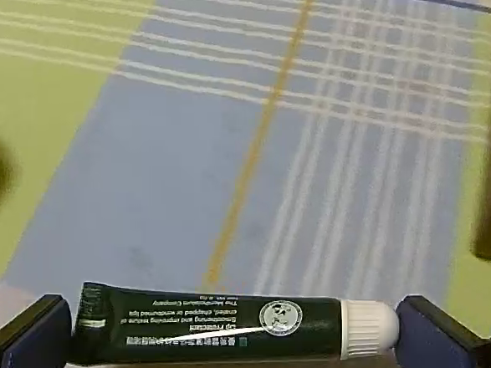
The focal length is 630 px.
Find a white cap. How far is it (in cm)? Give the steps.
Position in the image: (367, 322)
Edge pixels: (369, 300), (369, 355)
Size in the image = 355 − 300 = 55 px
Real size ≈ 1.2 cm
Depth = focal length × real size / size in the image = 630 × 1.2 / 55 = 13.7 cm
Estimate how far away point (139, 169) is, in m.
0.229
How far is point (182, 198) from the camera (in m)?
0.220
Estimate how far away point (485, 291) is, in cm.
18.8
